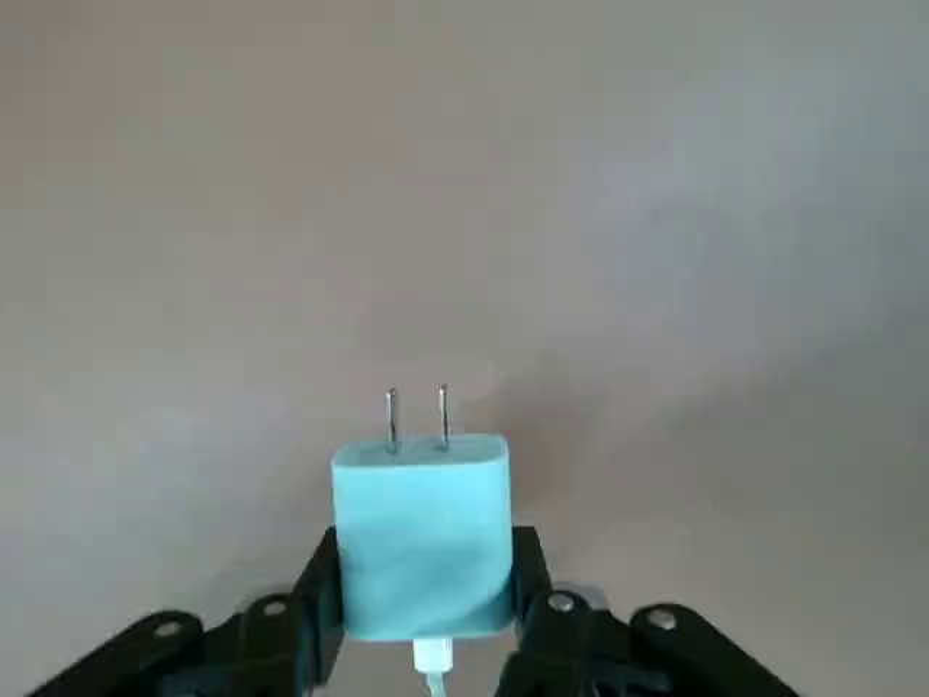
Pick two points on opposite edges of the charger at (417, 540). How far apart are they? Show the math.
Actual span ≈ 3.9 cm
Edge pixels: (339, 543), (511, 537)
Span in the image = √((511 - 339)² + (543 - 537)²) = 172 px
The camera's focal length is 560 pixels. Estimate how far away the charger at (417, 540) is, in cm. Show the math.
Distance = focal length · actual span / span in the image = 560 · 3.9 / 172 = 12.7 cm
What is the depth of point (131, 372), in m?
0.211
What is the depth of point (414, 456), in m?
0.132
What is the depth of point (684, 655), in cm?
9.1
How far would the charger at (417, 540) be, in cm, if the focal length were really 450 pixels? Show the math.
Distance = focal length · actual span / span in the image = 450 · 3.9 / 172 = 10.2 cm
